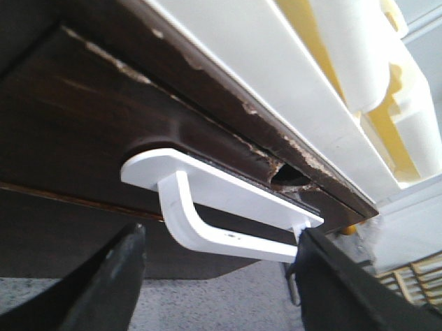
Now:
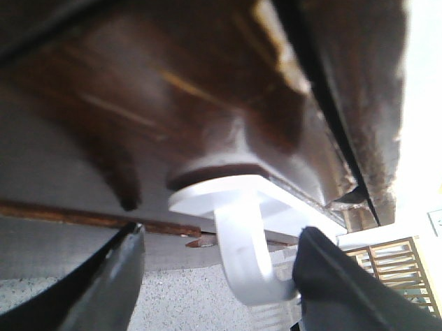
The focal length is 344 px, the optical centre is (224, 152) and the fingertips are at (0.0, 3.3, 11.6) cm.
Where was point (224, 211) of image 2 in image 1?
[164, 182]
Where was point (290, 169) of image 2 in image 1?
[201, 146]
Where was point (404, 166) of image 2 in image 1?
[301, 138]
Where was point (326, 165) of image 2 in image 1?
[221, 139]
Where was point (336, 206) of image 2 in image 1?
[287, 188]
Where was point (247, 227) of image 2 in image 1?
[177, 188]
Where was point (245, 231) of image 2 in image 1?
[176, 191]
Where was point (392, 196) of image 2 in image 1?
[326, 173]
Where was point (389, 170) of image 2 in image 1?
[283, 142]
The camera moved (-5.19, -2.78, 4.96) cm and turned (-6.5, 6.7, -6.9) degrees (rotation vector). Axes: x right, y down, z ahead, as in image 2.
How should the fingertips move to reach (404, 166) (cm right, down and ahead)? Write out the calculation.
In image 1: (301, 138)
Lens distortion: small
Corrected for the turn = (301, 138) rotated by (6.5, -6.7, 6.9) degrees = (264, 106)
Shift in x = 264 − 404 = -140 px
Pixels from centre = 264 − 224 = 40 px
Depth = (focal length × move right − pixels from centre × move ahead) ÷ shift = (344 × (-5.19) − 40 × 4.96) ÷ (-140) = (-1785.36 − 198.4) ÷ (-140) = -1983.76 ÷ (-140) = 14.2 cm
Right of the camera = (x − centre x) × depth ÷ focal length = (404 − 224) × 14.2 ÷ 344 = 7.4 cm
Down from the camera = (y − centre y) × depth ÷ focal length = (166 − 152) × 14.2 ÷ 344 = 0.6 cm
Offset = (right, down, depth) − fingertips = (7.4, 0.6, 14.2) − (0.0, 3.3, 11.6) = (7.4, -2.7, 2.6) cm
Between the fingers? no
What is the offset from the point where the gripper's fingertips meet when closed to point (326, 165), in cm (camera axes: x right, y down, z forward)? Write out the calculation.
In image 1: (221, 139)
Lens distortion: small
Corrected for the turn = (221, 139) rotated by (6.5, -6.7, 6.9) degrees = (184, 97)
Shift in x = 184 − 326 = -142 px
Pixels from centre = 184 − 224 = -40 px
Depth = (focal length × move right − pixels from centre × move ahead) ÷ shift = (344 × (-5.19) − (-40) × 4.96) ÷ (-142) = (-1785.36 − (-198.4)) ÷ (-142) = -1586.96 ÷ (-142) = 11.2 cm
Right of the camera = (x − centre x) × depth ÷ focal length = (326 − 224) × 11.2 ÷ 344 = 3.3 cm
Down from the camera = (y − centre y) × depth ÷ focal length = (165 − 152) × 11.2 ÷ 344 = 0.4 cm
Offset = (right, down, depth) − fingertips = (3.3, 0.4, 11.2) − (0.0, 3.3, 11.6) = (3.3, -2.9, -0.4) cm
Between the fingers? no
